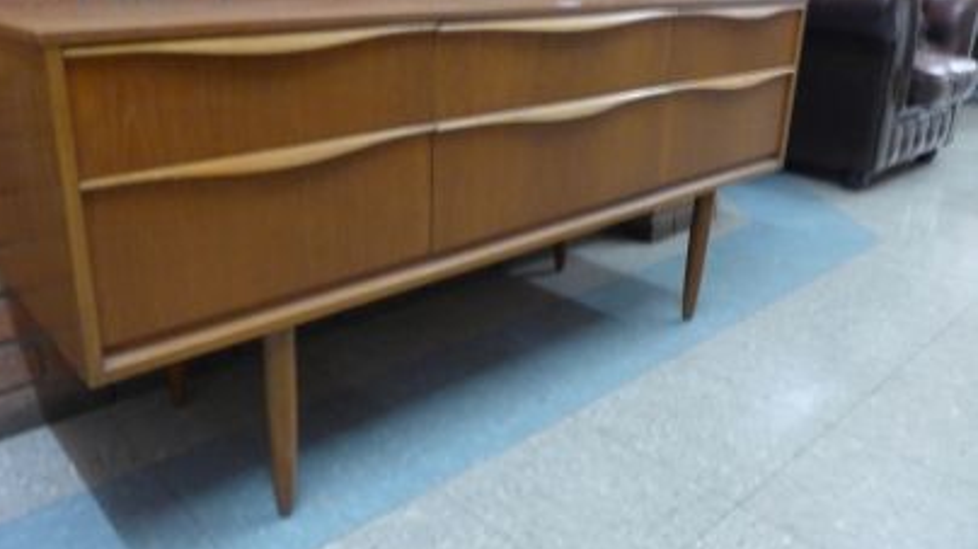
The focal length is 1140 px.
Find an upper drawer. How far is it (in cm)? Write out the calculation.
Location: (240, 95)
Edges: (76, 114), (429, 71)
Size in pixels = √((429 - 76)² + (114 - 71)²) = 356 px
Physical size ≈ 41.4 cm
Depth = focal length × physical size / size in pixels = 1140 × 41.4 / 356 = 132.6 cm
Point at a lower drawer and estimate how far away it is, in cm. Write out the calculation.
Location: (596, 158)
Edges: (436, 199), (787, 107)
Size in pixels = √((787 - 436)² + (199 - 107)²) = 363 px
Physical size ≈ 56.7 cm
Depth = focal length × physical size / size in pixels = 1140 × 56.7 / 363 = 178.1 cm
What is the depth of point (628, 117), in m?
1.827
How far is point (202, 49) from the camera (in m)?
1.281
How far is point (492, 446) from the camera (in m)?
1.764
